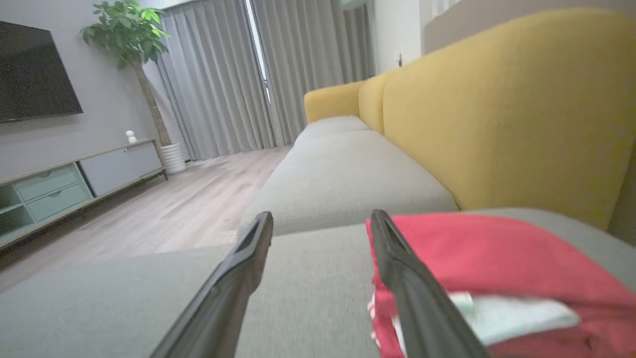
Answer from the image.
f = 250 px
The photo places point (350,126) at a depth of one hundred eighty-one centimetres.
Point (167,174) has a depth from the camera of three hundred thirteen centimetres.
Seen from the camera, point (428,35) lies at a depth of one hundred forty-three centimetres.
Point (240,86) and point (311,47) are one hundred thirteen centimetres apart.
The estimated depth of point (311,47) from the camera is three hundred twenty-seven centimetres.
Looking at point (559,335) and point (113,176), what sits nearer the lens is point (559,335).
The camera depth at point (240,86) is three hundred forty-nine centimetres.
Straight-line distance, point (350,126) to point (559,335): one hundred seventy-six centimetres.
